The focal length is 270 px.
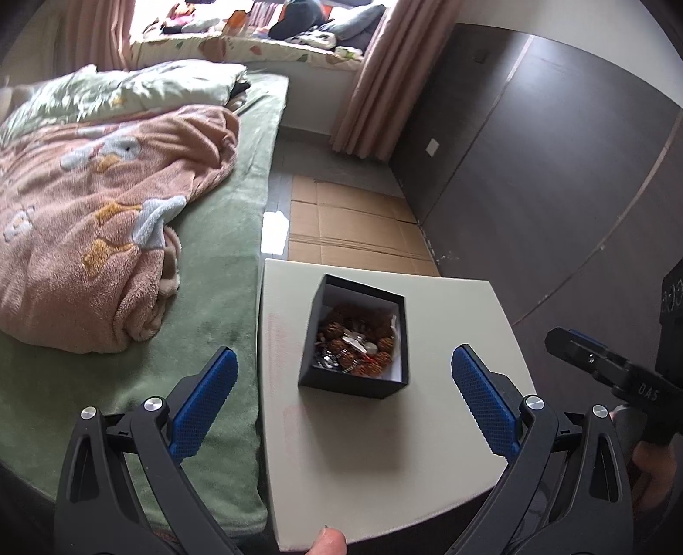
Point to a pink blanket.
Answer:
(90, 220)

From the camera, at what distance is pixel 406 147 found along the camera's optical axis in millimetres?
1584

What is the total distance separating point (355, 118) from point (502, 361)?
60.34 inches

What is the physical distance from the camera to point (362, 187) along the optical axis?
1.500 meters

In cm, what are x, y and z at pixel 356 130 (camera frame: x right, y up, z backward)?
(9.3, 91.1, -148.4)

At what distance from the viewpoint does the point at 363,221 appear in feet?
4.219

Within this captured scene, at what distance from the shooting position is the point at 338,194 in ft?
4.506

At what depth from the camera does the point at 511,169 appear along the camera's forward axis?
2.667ft

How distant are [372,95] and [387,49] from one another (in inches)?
12.53

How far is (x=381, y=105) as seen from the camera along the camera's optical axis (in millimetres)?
1357

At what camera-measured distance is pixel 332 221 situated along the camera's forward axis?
1212 millimetres

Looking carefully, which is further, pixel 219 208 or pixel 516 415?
pixel 219 208

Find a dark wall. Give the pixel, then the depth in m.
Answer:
[539, 168], 0.687 m

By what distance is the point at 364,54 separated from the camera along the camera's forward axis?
1.247 metres

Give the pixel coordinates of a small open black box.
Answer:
(353,377)

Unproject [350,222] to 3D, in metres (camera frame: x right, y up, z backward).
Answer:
(0.041, 0.258, -1.248)

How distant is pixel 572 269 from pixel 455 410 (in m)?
0.628

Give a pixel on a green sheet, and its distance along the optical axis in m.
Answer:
(221,238), 0.372 m

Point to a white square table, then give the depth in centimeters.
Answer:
(387, 451), 25.3 centimeters

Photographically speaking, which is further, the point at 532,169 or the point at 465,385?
the point at 532,169

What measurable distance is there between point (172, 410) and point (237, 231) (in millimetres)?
363

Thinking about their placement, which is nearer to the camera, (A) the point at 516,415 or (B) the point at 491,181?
(A) the point at 516,415
